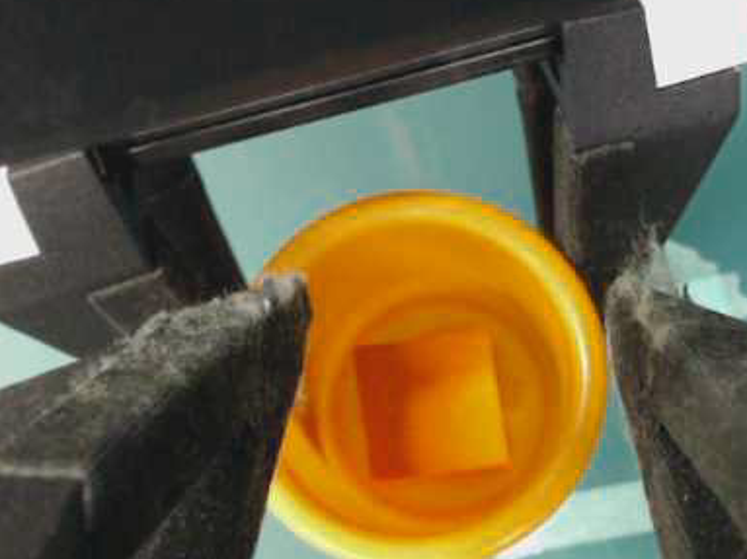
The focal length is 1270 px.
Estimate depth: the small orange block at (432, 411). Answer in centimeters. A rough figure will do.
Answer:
Estimated at 20 cm.
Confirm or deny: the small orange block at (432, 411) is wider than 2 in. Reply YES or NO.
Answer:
NO
